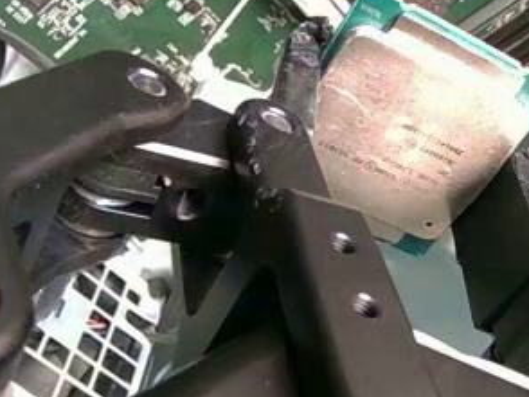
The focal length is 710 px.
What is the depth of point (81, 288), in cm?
31.7
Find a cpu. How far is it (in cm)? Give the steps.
Position in the image: (432, 128)
Opposite edges: (321, 71), (494, 174)
Size in pixels = √((494 - 321)² + (174 - 71)²) = 201 px
Actual size ≈ 4.2 cm
Distance = focal length · actual size / size in pixels = 710 · 4.2 / 201 = 14.8 cm
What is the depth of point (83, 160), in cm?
9.1
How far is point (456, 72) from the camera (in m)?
0.139
